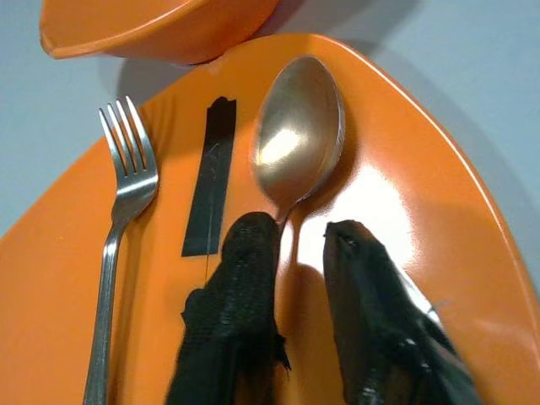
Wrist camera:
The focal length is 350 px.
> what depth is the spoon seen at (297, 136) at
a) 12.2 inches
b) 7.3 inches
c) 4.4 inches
c
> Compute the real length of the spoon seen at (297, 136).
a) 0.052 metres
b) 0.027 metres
a
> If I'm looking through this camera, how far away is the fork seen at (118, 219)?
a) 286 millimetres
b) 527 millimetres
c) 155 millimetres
c
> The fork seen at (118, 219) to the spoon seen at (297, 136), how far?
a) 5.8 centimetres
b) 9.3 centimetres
b
